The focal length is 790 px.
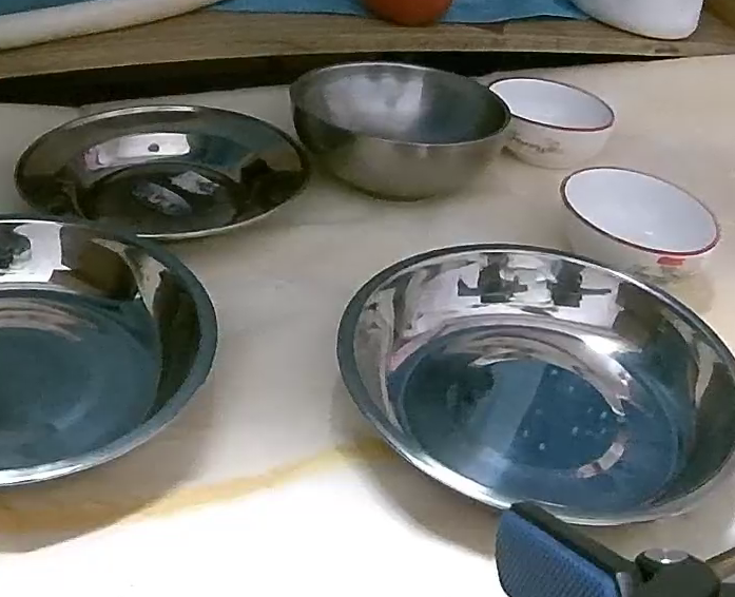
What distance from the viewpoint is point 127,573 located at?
0.743 feet

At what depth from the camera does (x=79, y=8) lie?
17.48 inches

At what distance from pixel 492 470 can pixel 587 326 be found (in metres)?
0.102

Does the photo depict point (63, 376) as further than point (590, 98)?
No

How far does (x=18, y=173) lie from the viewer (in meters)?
0.387

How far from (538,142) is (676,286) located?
0.454ft

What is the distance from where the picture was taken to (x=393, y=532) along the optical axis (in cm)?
25.7

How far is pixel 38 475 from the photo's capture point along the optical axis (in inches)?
8.87

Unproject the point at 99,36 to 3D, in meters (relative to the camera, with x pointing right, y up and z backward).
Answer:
(-0.165, 0.168, -0.464)

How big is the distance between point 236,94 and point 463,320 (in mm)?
257

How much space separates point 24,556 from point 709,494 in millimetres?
231

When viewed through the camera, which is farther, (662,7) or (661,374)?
(662,7)

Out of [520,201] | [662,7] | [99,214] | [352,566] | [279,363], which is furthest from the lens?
[662,7]

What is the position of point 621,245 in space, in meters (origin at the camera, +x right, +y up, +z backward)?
(0.122, 0.025, -0.367)

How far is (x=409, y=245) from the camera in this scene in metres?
0.404

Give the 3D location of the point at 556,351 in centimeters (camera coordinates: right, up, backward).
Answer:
(8.4, -2.3, -34.4)

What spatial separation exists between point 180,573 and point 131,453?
54 mm

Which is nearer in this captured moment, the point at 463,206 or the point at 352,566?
the point at 352,566

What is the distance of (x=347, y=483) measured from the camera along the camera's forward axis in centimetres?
27.2

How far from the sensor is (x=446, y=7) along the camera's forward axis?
1.698ft

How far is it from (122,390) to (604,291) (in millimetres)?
214

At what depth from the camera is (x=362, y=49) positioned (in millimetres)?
508

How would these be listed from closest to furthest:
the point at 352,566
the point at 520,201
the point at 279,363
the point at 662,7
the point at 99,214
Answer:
the point at 352,566 < the point at 279,363 < the point at 99,214 < the point at 520,201 < the point at 662,7
